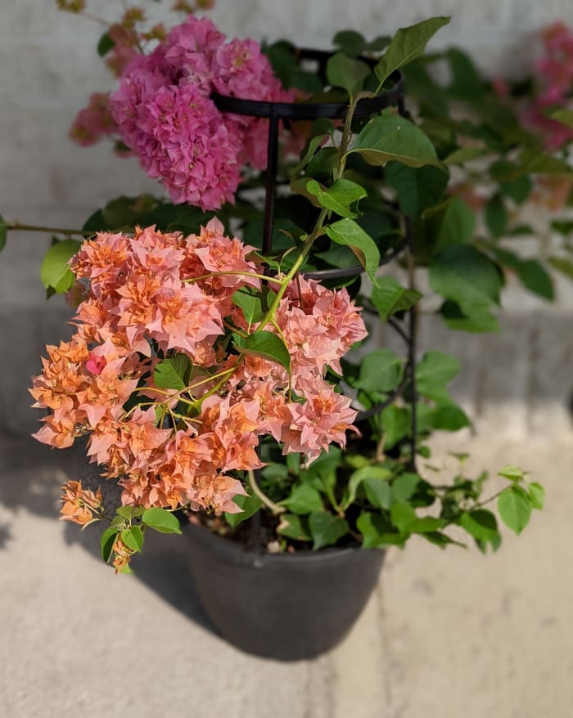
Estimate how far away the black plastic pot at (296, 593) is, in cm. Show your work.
Endpoints: (183, 541), (382, 568)
Real span ≈ 27.8 cm
Span in the image = sqrt((382 - 183)^2 + (568 - 541)^2) = 201 px
Focal length ≈ 770 px
Depth = focal length * real span / span in the image = 770 * 27.8 / 201 = 106.5 cm
